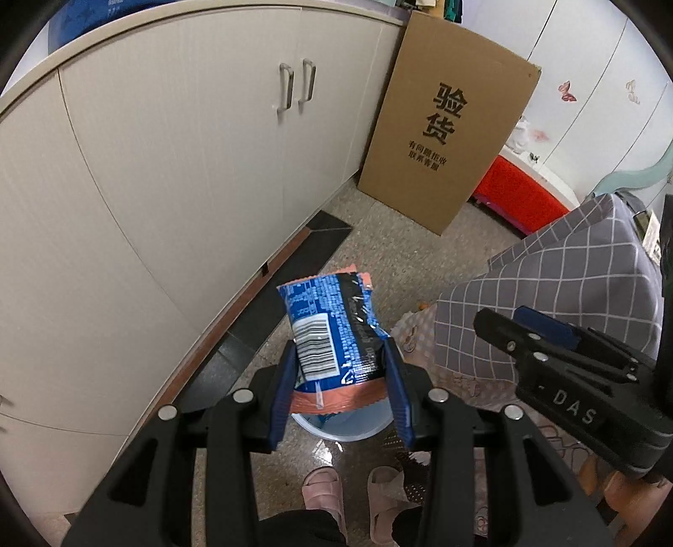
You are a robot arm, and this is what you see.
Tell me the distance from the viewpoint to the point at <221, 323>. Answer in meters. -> 0.694 meters.
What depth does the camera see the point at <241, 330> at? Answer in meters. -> 0.728 meters.
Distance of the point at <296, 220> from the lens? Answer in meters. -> 0.805 meters.
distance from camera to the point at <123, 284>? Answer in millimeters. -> 295 millimeters.
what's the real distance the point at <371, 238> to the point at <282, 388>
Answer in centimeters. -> 93.0 centimeters.
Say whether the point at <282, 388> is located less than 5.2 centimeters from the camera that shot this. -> No.
